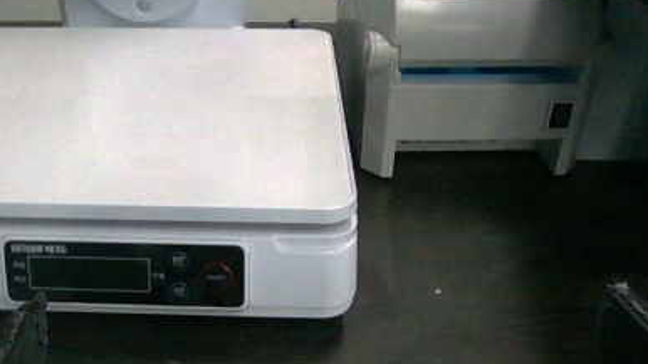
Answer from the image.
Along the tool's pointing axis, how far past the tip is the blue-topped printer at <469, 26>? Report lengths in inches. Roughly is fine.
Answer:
Estimated 16 in.
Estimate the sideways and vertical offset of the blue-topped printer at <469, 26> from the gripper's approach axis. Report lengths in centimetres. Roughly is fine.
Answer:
It's 14 cm to the right and 8 cm down in the gripper's frame.
